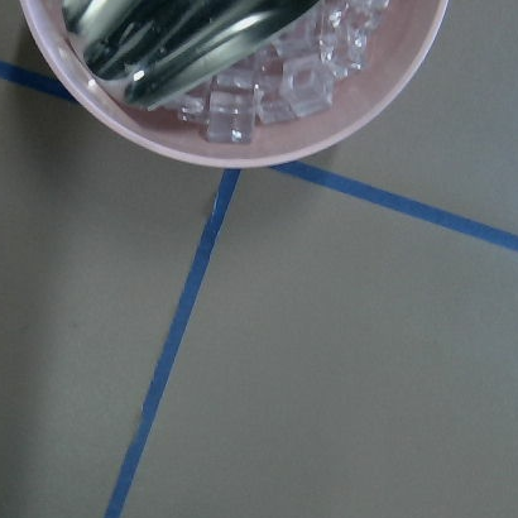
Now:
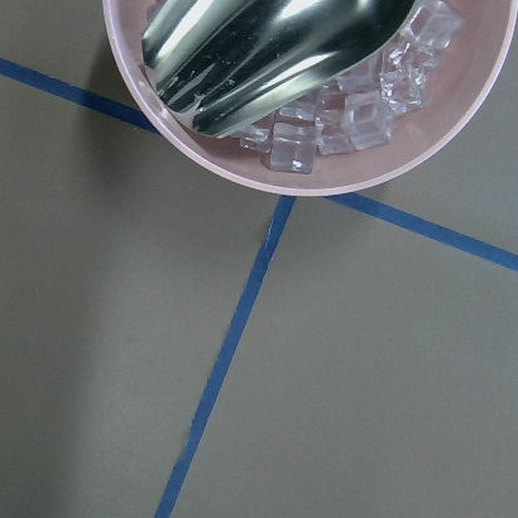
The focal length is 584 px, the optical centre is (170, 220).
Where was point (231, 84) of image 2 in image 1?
[163, 52]
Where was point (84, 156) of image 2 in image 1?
[15, 134]
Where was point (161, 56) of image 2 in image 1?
[84, 22]
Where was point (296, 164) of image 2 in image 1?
[235, 135]
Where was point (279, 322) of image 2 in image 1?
[229, 298]
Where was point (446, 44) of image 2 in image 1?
[385, 4]
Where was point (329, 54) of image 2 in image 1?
[264, 15]
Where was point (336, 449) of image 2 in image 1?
[291, 422]
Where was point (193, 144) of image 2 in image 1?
[125, 119]
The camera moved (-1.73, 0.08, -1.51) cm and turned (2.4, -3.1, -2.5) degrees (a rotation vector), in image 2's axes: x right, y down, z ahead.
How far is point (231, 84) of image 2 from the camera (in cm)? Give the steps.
In image 1: (163, 52)
Lens distortion: small
With the camera's turn undone = (163, 52) rotated by (-2.4, 3.1, 2.5) degrees = (201, 79)
Shift in x = 201 − 231 = -30 px
Pixels from centre = 201 − 170 = 31 px
Depth = (focal length × move right − pixels from centre × move ahead) ÷ shift = (584 × (-1.73) − 31 × (-1.51)) ÷ (-30) = (-1010.32 − (-46.81)) ÷ (-30) = -963.51 ÷ (-30) = 32.1 cm
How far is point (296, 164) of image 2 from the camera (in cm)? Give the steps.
In image 1: (235, 135)
Lens distortion: small
With the camera's turn undone = (235, 135) rotated by (-2.4, 3.1, 2.5) degrees = (270, 163)
Shift in x = 270 − 296 = -26 px
Pixels from centre = 270 − 170 = 100 px
Depth = (focal length × move right − pixels from centre × move ahead) ÷ shift = (584 × (-1.73) − 100 × (-1.51)) ÷ (-26) = (-1010.32 − (-151)) ÷ (-26) = -859.32 ÷ (-26) = 33.1 cm
